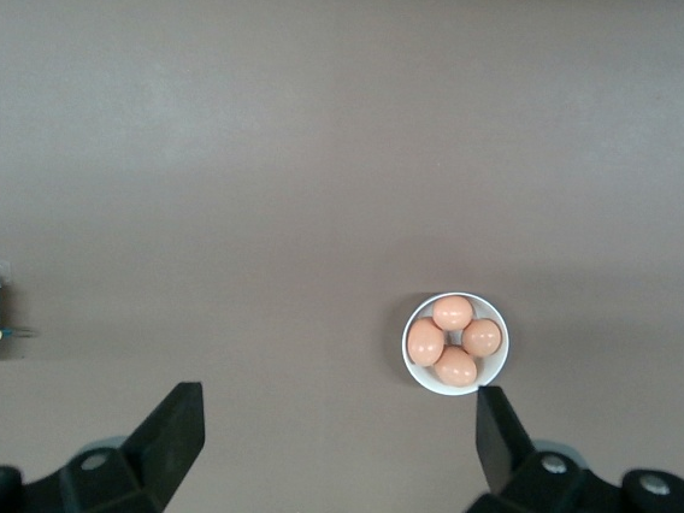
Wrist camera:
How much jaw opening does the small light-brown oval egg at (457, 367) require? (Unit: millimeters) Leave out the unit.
43

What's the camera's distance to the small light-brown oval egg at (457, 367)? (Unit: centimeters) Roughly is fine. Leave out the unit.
51

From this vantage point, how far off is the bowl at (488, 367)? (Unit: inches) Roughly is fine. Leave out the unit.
21

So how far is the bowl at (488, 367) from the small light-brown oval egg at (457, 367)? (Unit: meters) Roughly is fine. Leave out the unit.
0.04

